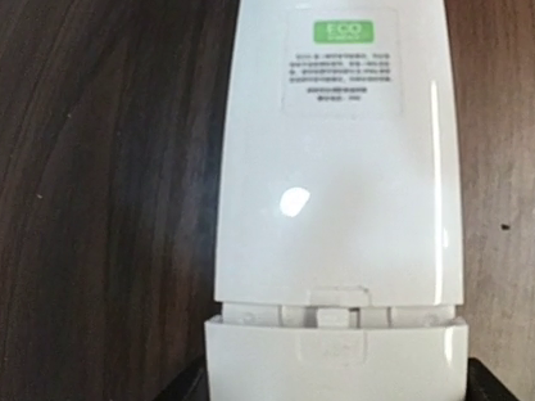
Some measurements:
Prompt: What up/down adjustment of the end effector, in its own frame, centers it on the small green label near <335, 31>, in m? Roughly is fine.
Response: Up by 0.07 metres.

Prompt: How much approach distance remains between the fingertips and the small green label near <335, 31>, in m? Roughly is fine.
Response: 0.04 metres.

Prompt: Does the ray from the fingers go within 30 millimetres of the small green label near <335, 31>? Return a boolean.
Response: False

